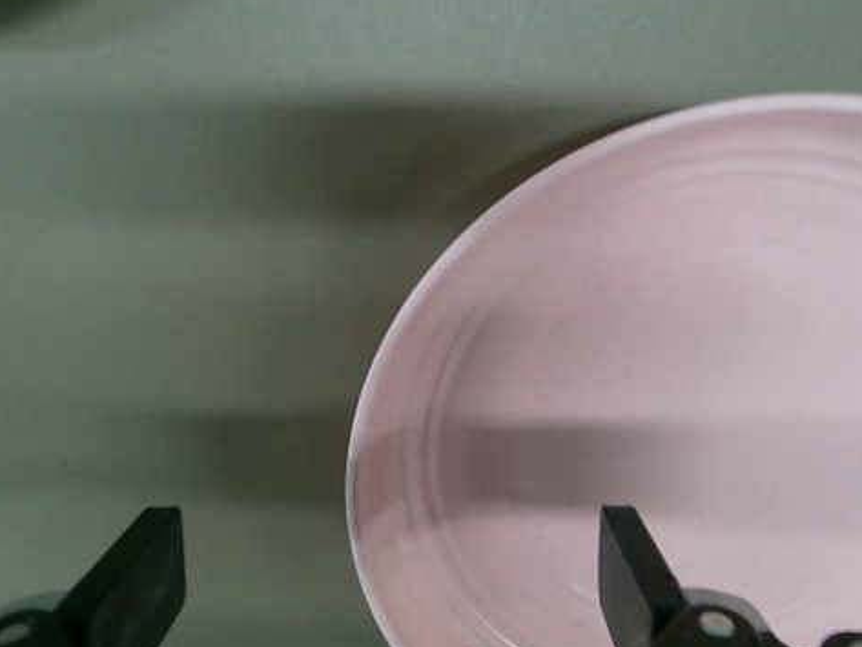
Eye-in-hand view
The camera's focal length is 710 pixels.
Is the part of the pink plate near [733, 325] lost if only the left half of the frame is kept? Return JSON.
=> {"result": "yes"}
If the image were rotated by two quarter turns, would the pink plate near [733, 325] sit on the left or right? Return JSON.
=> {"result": "left"}
